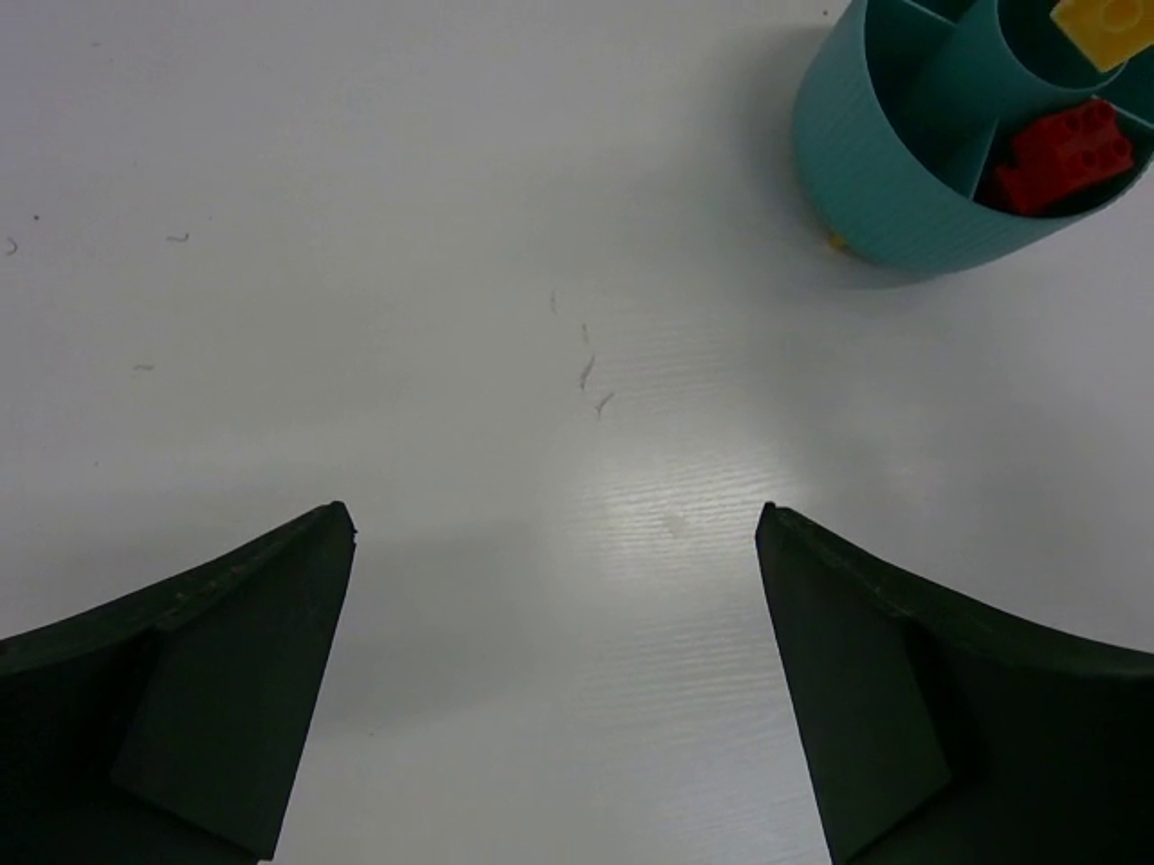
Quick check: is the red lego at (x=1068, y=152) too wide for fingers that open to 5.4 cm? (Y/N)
N
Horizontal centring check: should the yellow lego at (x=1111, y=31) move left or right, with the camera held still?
Left
